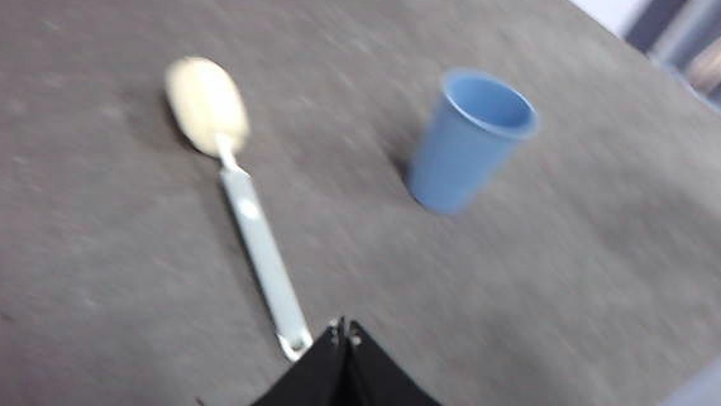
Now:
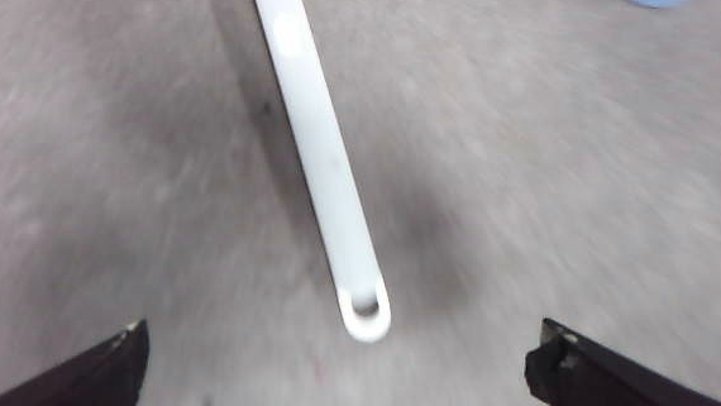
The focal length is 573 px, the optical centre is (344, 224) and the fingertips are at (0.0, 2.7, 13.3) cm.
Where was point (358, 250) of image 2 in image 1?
[292, 315]
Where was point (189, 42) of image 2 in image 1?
[187, 217]
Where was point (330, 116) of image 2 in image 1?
[274, 248]
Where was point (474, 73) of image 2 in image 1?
[350, 238]
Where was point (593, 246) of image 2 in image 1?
[425, 320]
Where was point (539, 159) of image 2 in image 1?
[390, 278]
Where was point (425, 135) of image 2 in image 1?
[325, 266]
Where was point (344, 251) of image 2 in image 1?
[284, 316]
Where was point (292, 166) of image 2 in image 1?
[249, 277]
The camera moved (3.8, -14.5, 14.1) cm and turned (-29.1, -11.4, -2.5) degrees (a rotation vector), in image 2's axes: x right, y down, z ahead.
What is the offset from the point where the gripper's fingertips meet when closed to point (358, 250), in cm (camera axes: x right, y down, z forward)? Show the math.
In image 1: (292, 315)
Lens distortion: small
Corrected for the turn = (292, 315) rotated by (29.1, 11.4, 2.5) degrees = (412, 14)
Shift in y = 14 - 250 = -236 px
Pixels from centre = 14 - 224 = -210 px
Depth = (focal length * move down - pixels from centre * move ahead) / shift = (573 * (-14.5) - (-210) * 14.1) / (-236) = (-8308.5 - (-2961)) / (-236) = -5347.5 / (-236) = 22.7 cm
Right of the camera = (x - centre x) * depth / focal length = (358 - 344) * 22.7 / 573 = 0.6 cm
Down from the camera = (y - centre y) * depth / focal length = (250 - 224) * 22.7 / 573 = 1.0 cm
Offset = (right, down, depth) - fingertips = (0.6, 1.0, 22.7) - (0.0, 2.7, 13.3) = (0.6, -1.7, 9.4) cm
Between the fingers? no
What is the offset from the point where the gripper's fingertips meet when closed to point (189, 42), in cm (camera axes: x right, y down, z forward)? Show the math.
In image 1: (187, 217)
Lens distortion: small
Corrected for the turn = (187, 217) rotated by (29.1, 11.4, 2.5) degrees = (300, -104)
Shift in y = -104 - 42 = -146 px
Pixels from centre = -104 - 224 = -328 px
Depth = (focal length * move down - pixels from centre * move ahead) / shift = (573 * (-14.5) - (-328) * 14.1) / (-146) = (-8308.5 - (-4624.8)) / (-146) = -3683.7 / (-146) = 25.2 cm
Right of the camera = (x - centre x) * depth / focal length = (189 - 344) * 25.2 / 573 = -6.8 cm
Down from the camera = (y - centre y) * depth / focal length = (42 - 224) * 25.2 / 573 = -8.0 cm
Offset = (right, down, depth) - fingertips = (-6.8, -8.0, 25.2) - (0.0, 2.7, 13.3) = (-6.8, -10.7, 11.9) cm
Between the fingers? no
